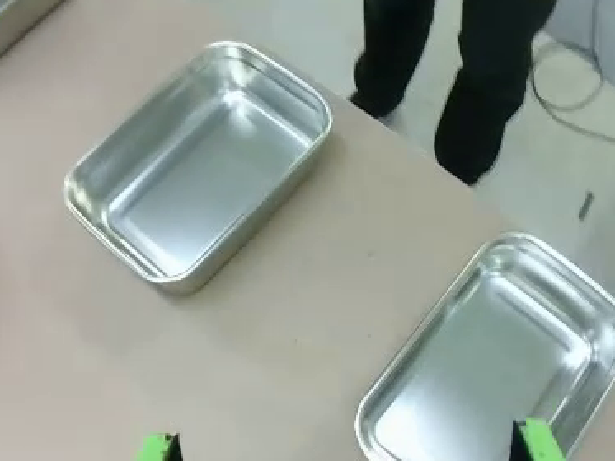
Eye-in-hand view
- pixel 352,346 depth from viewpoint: 0.416 m.
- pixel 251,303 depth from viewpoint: 0.430 m.
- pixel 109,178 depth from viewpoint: 0.449 m.
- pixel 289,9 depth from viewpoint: 1.733 m.
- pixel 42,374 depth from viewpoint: 0.410 m.
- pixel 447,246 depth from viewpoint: 0.445 m.
